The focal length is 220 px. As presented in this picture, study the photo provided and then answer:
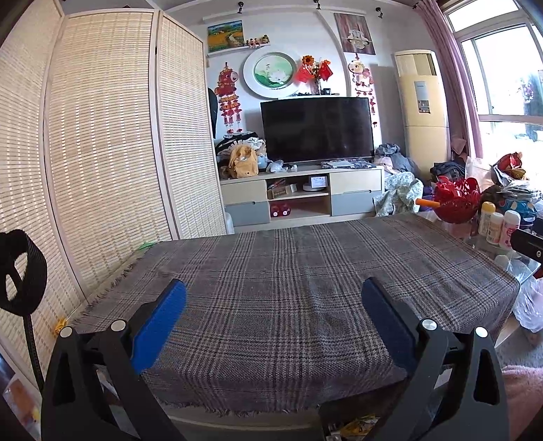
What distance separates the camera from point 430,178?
5.233 ft

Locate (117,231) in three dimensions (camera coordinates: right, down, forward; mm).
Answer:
(-572, 41, 657)

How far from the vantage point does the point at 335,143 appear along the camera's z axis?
1920mm

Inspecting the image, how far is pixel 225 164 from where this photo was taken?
71.47 inches

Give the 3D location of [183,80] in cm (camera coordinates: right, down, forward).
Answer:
(-44.4, -70.5, 85.9)

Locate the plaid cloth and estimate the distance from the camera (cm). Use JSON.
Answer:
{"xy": [275, 291], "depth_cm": 40.6}

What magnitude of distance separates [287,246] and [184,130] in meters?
0.752

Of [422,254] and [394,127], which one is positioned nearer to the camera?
[422,254]

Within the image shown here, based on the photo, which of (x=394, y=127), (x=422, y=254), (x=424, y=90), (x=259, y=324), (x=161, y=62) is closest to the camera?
(x=259, y=324)

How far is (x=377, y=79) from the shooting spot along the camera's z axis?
5.856 ft

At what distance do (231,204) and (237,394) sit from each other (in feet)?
5.156

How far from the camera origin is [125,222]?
26.82 inches

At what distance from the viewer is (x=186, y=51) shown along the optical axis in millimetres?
826

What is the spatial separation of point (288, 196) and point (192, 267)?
4.277 ft

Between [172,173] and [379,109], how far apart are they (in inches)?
84.35

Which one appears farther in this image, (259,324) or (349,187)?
(349,187)

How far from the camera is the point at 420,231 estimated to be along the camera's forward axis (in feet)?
1.791

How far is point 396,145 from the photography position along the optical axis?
1.814 meters
